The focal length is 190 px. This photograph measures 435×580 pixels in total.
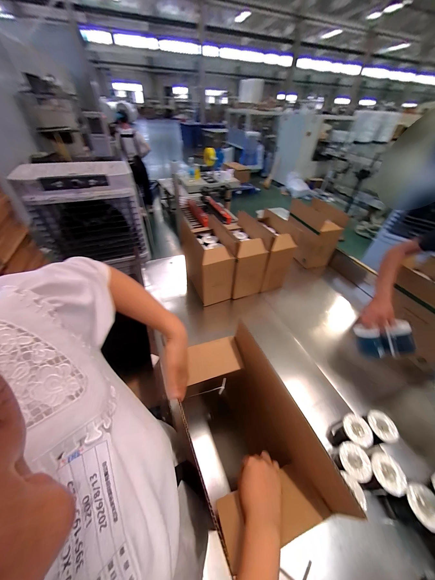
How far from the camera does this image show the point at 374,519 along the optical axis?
0.68 m

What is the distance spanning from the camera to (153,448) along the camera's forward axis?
26.4cm

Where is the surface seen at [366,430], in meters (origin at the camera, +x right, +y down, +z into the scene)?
(0.526, 0.498, 0.684)

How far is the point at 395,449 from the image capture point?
36.57 inches

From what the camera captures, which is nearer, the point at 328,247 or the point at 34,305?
the point at 34,305

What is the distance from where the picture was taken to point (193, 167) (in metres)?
2.24

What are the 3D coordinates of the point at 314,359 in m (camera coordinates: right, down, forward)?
(0.605, 0.436, 1.211)

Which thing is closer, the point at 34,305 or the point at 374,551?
the point at 34,305

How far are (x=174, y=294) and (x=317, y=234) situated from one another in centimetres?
114.0

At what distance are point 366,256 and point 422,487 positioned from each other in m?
2.28

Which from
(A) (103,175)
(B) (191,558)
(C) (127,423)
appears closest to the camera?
(C) (127,423)

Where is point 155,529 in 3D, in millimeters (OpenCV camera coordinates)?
(-71, 274, 222)

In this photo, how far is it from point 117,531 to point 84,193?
145.3cm

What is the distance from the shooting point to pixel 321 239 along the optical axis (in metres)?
1.36

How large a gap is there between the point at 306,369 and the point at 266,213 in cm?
105.2

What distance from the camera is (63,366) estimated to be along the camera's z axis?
0.21 m

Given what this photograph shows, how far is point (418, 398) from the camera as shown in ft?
3.42

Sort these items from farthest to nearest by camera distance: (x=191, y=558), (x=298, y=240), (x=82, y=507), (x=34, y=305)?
(x=298, y=240) → (x=191, y=558) → (x=34, y=305) → (x=82, y=507)

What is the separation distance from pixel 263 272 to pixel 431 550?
113.4 centimetres

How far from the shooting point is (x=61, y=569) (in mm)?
147

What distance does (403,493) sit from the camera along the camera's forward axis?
0.57 m

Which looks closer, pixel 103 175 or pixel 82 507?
pixel 82 507

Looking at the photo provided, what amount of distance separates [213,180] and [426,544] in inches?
110.14
